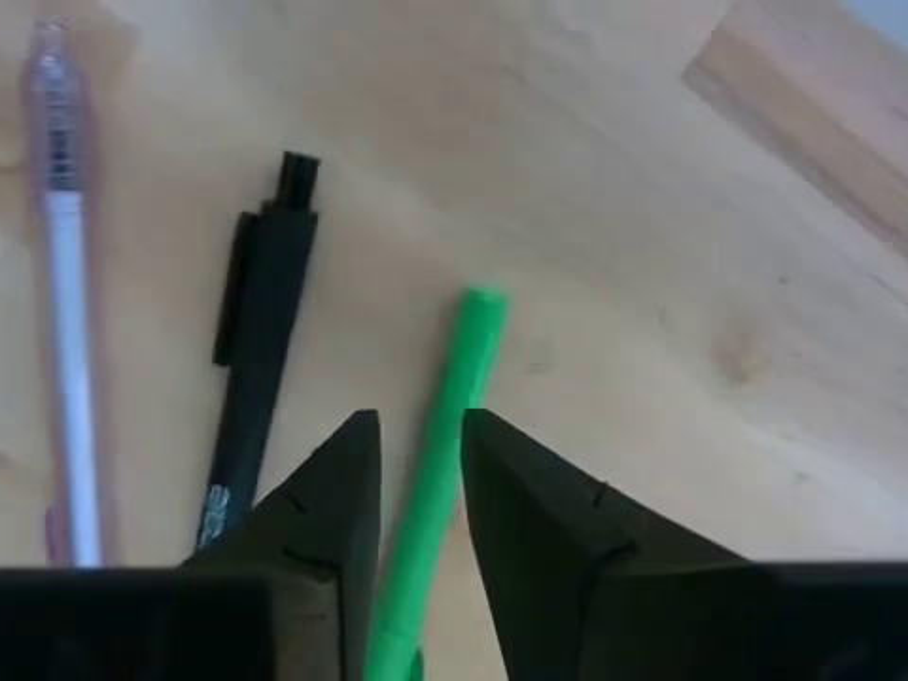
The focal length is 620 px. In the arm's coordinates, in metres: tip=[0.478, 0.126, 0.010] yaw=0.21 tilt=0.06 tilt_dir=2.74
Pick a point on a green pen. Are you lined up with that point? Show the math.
Green pen: pixel (458, 369)
Where the gripper would land: (437, 416)
Offset right in the picture ≈ 0.003 m
Offset up in the picture ≈ 0.011 m
Picture right, in the arm's axes = (cos(yaw), sin(yaw)) = (cos(0.21), sin(0.21)) = (0.978, 0.208)
Picture up, in the arm's axes = (-sin(yaw), cos(yaw)) = (-0.208, 0.978)
Move = offset right × picture right + offset up × picture up = 0.003 × (0.978, 0.208) + 0.011 × (-0.208, 0.978) = (0.001, 0.011) m
Goal = tip + move = (0.478, 0.126) + (0.001, 0.011) = (0.479, 0.137) m
Length of the move = √(0.001² + 0.011²) = 0.011 m
Lined up (within 0.02 m)? 0.011 < 0.02, so yes
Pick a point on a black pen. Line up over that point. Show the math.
Black pen: pixel (254, 331)
Where the gripper would land: (437, 416)
Offset right in the picture ≈ -0.034 m
Offset up in the picture ≈ 0.018 m
Picture right, in the arm's axes = (cos(yaw), sin(yaw)) = (cos(0.21), sin(0.21)) = (0.978, 0.208)
Picture up, in the arm's axes = (-sin(yaw), cos(yaw)) = (-0.208, 0.978)
Move = offset right × picture right + offset up × picture up = -0.034 × (0.978, 0.208) + 0.018 × (-0.208, 0.978) = (-0.037, 0.011) m
Goal = tip + move = (0.478, 0.126) + (-0.037, 0.011) = (0.441, 0.137) m
Length of the move = √((-0.037)² + 0.011²) = 0.039 m
Already lined up (within 0.02 m)? 0.039 ≥ 0.02, so no
